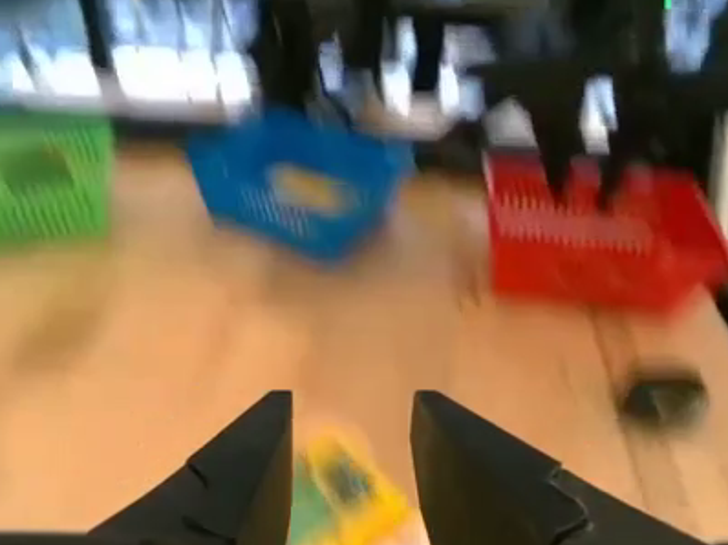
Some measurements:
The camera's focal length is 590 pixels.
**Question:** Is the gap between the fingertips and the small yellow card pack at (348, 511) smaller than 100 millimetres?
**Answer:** no

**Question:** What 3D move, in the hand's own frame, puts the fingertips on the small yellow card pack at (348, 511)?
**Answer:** right by 15 millimetres, then down by 133 millimetres, then forward by 142 millimetres

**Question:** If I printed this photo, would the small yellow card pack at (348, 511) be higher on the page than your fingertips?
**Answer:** no

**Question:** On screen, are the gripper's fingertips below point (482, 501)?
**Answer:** no

